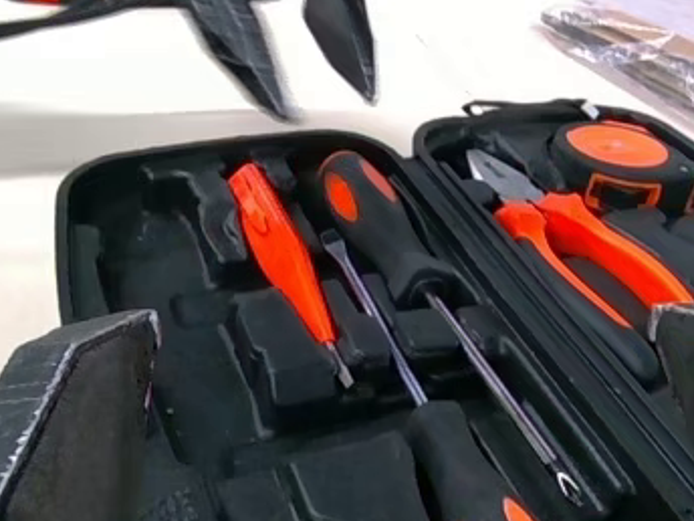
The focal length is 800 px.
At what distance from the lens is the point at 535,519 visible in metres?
0.213

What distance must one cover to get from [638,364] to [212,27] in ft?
0.626

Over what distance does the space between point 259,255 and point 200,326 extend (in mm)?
36

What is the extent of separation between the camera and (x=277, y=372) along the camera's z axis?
24.9cm

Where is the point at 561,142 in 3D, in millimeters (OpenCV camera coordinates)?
(98, -53, 365)

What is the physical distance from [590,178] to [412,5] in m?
0.299

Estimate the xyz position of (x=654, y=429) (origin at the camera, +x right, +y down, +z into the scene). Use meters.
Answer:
(0.093, 0.051, 0.236)

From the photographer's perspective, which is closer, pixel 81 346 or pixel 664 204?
pixel 81 346

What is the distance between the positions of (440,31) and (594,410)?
38.6cm

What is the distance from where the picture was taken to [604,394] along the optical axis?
0.243 metres

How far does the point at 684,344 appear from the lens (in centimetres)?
9.2

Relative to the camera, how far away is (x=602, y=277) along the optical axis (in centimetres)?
30.3

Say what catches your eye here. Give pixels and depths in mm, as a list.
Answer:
- thin orange screwdriver [273, 245]: 296 mm

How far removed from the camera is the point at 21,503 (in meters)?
0.059

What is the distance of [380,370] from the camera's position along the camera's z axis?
0.256m

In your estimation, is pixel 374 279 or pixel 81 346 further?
pixel 374 279

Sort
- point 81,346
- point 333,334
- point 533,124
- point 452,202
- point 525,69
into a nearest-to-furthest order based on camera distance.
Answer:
point 81,346 < point 333,334 < point 452,202 < point 533,124 < point 525,69

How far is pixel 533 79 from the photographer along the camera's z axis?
0.517 metres
